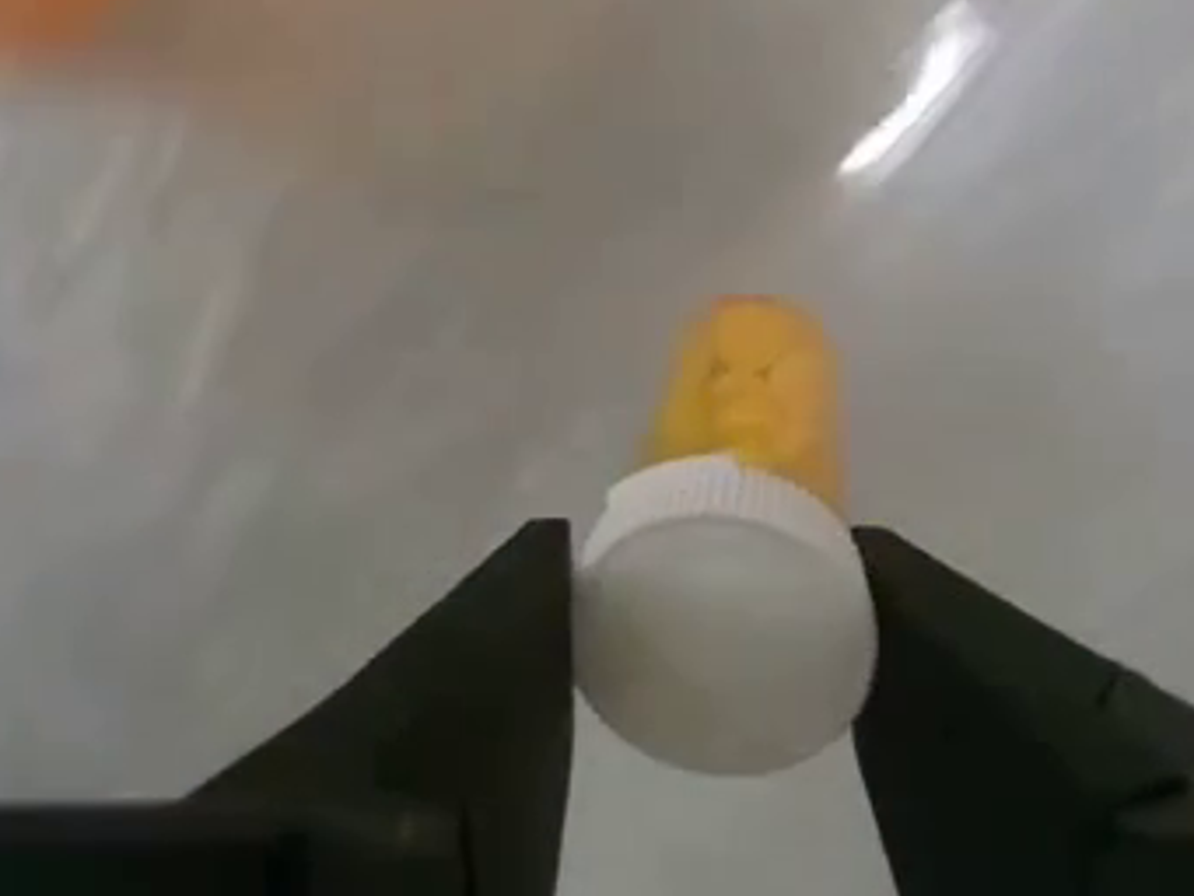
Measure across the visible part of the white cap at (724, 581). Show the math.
True size ~ 2.6 cm
Edge pixels: (724, 456), (724, 771)
Size in pixels = 771 - 456 = 315 px
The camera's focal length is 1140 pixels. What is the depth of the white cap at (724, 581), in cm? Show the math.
Depth = focal length * true size / size in pixels = 1140 * 2.6 / 315 = 9.4 cm
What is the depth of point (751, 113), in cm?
18.2
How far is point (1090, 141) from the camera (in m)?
0.182
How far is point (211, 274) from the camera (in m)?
0.192
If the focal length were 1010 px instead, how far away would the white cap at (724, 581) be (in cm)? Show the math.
Depth = focal length * true size / size in pixels = 1010 * 2.6 / 315 = 8.3 cm
